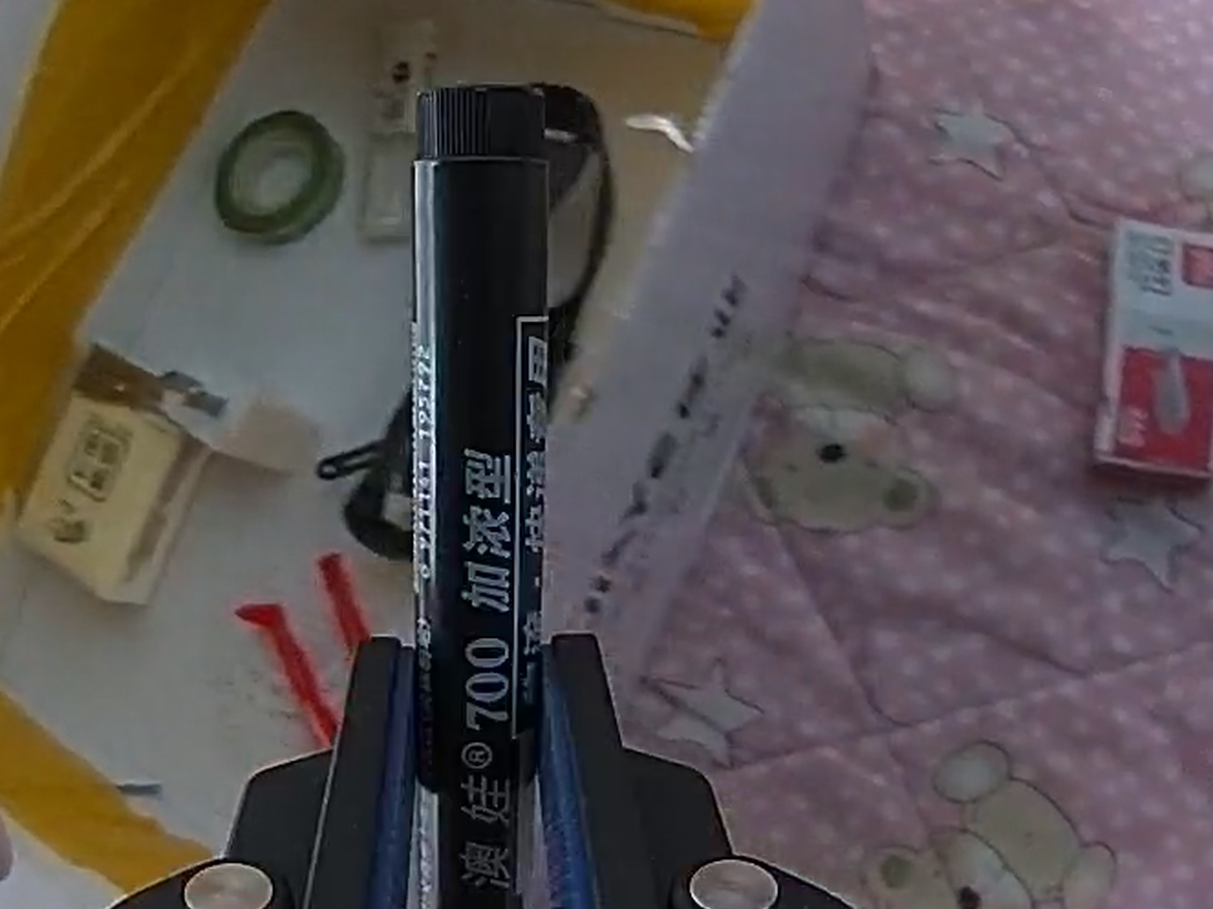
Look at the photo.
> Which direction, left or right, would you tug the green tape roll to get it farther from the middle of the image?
left
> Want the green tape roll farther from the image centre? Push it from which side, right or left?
right
